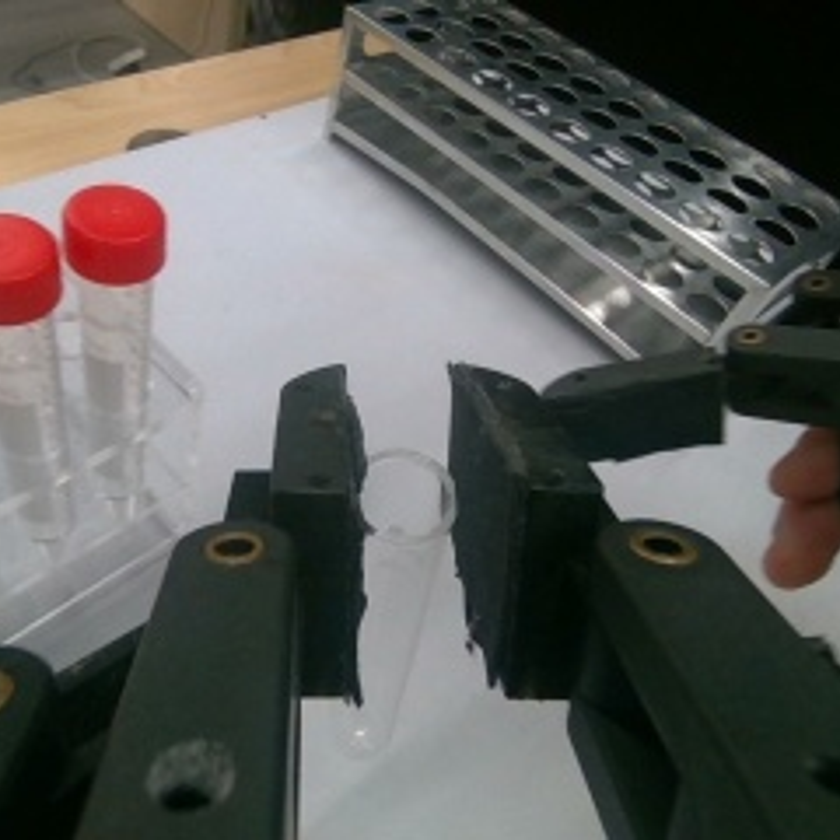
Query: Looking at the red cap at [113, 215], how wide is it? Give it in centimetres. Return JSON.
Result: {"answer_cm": 1.9}
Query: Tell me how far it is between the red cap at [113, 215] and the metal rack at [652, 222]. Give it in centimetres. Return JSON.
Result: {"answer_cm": 24.2}
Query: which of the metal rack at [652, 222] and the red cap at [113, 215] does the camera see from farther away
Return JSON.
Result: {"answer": "metal rack"}
